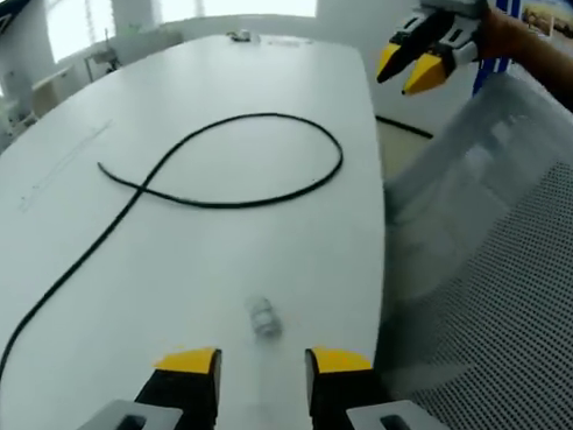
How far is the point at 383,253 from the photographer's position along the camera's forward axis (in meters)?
0.262

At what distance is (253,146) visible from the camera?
1.242ft

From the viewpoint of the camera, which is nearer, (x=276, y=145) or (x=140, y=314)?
(x=140, y=314)

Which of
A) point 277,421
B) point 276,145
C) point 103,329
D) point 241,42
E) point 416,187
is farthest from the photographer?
point 241,42

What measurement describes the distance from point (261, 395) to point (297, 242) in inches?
6.16

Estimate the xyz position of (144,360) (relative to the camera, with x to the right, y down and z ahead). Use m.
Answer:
(-0.122, 0.126, 0.161)

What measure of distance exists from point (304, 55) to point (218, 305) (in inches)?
44.30

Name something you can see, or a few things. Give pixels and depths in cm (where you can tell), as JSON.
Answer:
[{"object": "cable", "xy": [225, 202]}, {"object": "gland", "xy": [261, 319], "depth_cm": 19.7}]

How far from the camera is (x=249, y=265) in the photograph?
0.239 m

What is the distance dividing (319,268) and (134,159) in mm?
337

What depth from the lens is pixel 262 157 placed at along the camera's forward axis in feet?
1.179

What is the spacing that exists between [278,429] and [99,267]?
24.8cm

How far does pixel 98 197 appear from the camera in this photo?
285 millimetres

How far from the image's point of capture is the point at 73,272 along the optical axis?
0.204m

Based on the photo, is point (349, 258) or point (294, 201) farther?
point (294, 201)

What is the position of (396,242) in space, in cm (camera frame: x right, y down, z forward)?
(13.8, 3.2, 28.6)

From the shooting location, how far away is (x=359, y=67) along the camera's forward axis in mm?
924

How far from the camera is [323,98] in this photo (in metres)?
0.560
